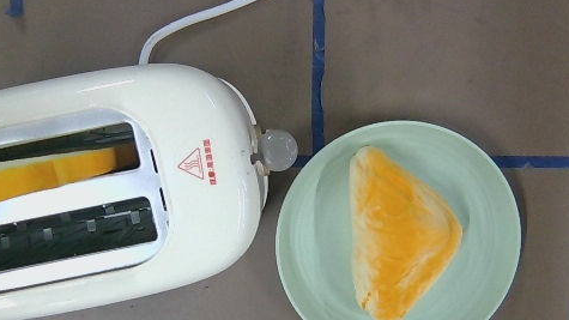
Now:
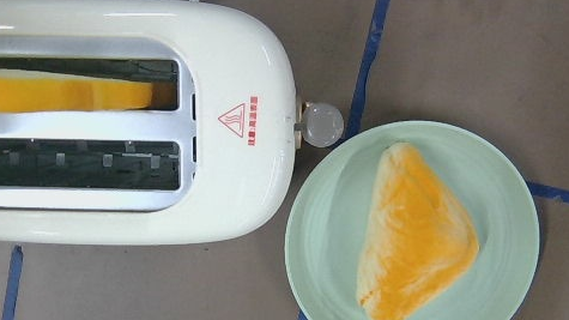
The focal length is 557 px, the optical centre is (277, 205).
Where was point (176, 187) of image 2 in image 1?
[155, 237]
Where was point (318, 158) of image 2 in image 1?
[290, 178]
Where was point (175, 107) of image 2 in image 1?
[137, 165]
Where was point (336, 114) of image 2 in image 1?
[288, 138]
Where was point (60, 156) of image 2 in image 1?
[47, 231]
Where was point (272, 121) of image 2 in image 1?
[228, 158]
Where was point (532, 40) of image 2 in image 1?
[466, 24]
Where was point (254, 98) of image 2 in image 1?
[206, 141]
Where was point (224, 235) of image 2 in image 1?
[209, 272]
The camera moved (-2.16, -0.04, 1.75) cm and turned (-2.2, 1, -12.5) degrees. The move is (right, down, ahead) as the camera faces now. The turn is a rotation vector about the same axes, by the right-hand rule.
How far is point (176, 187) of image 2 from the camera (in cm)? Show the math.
Match in image 1: (155, 237)
Lens distortion: small
Corrected for the turn = (155, 237) rotated by (2.2, -1, 12.5) degrees = (143, 188)
Disparity in x = 143 - 176 = -33 px
Pixels from centre = 143 - 277 = -134 px
Depth = (focal length · move right - pixels from centre · move ahead) / disparity = (557 · (-2.16) - (-134) · 1.75) / (-33) = (-1203.12 - (-234.5)) / (-33) = -968.62 / (-33) = 29.4 cm
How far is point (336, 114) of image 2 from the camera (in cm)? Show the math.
Match in image 1: (288, 138)
Lens distortion: small
Corrected for the turn = (288, 138) rotated by (2.2, -1, 12.5) degrees = (295, 119)
Disparity in x = 295 - 336 = -41 px
Pixels from centre = 295 - 277 = 18 px
Depth = (focal length · move right - pixels from centre · move ahead) / disparity = (557 · (-2.16) - 18 · 1.75) / (-41) = (-1203.12 - 31.5) / (-41) = -1234.62 / (-41) = 30.1 cm
